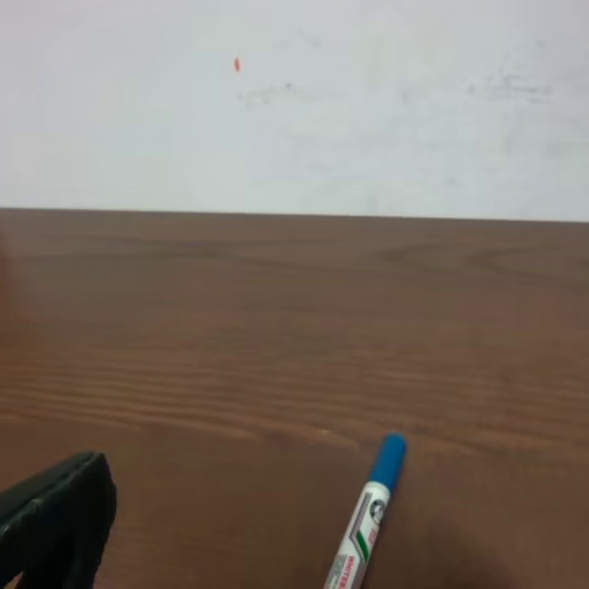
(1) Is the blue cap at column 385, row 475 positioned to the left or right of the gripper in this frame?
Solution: right
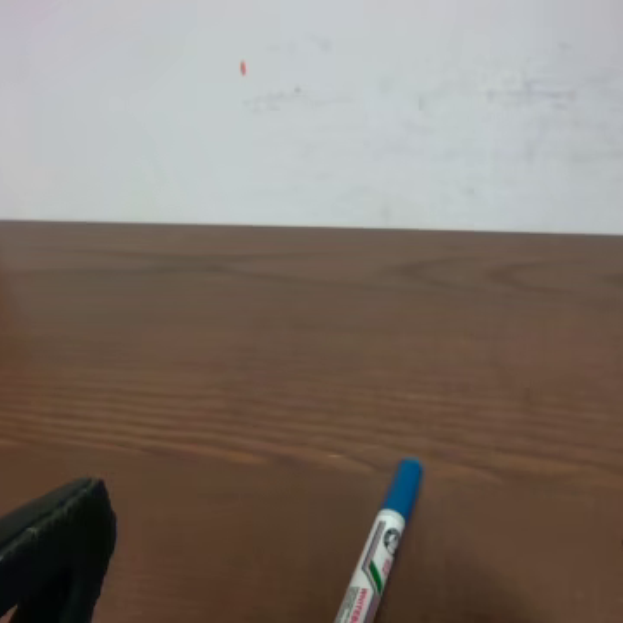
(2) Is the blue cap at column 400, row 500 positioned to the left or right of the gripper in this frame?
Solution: right
